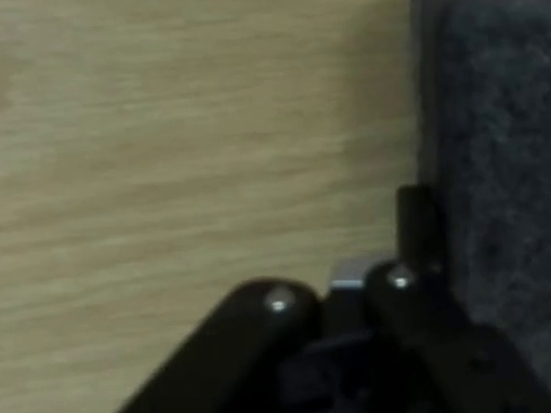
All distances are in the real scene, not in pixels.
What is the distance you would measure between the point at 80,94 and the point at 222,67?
3.1cm

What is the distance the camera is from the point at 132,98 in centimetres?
17.6

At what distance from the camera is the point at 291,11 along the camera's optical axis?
0.164 m

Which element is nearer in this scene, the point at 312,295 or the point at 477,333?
the point at 477,333

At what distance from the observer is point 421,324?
0.361 feet

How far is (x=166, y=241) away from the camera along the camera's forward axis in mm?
192

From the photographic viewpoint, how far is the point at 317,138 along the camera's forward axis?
17.7 centimetres

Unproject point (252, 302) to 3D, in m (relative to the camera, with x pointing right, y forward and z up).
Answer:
(-0.003, 0.118, -0.014)

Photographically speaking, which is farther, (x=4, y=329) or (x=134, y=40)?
(x=4, y=329)

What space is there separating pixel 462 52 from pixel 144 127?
75mm

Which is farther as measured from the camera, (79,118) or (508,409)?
(79,118)

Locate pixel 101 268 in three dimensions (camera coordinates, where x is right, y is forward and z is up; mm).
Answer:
(-40, 196, -14)

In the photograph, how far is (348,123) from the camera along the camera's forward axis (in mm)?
174

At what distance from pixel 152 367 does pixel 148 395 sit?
0.109 metres

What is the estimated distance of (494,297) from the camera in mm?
156

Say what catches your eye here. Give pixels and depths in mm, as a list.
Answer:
- wooden tabletop [78,189]: 187 mm

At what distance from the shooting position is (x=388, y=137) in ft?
0.575

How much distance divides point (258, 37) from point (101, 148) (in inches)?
1.71
